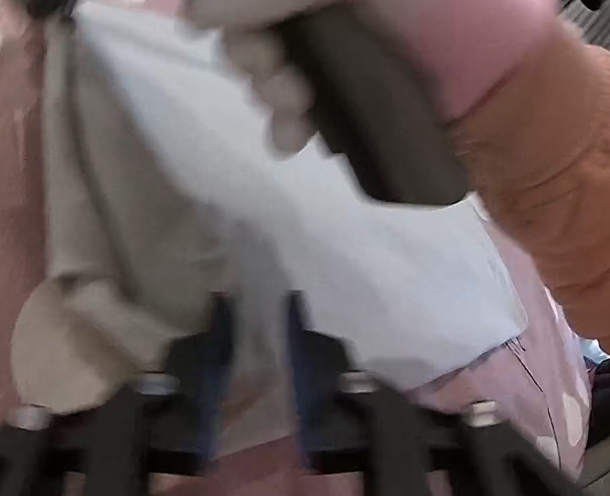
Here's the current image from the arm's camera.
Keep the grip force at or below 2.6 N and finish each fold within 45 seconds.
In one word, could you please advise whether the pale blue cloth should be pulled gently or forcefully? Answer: Gently
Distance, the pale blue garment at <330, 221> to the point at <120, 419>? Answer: approximately 8 in
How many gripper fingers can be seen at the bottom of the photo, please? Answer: There are two gripper fingers.
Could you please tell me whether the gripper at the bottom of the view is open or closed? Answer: It is open
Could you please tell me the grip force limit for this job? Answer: 2.6 N
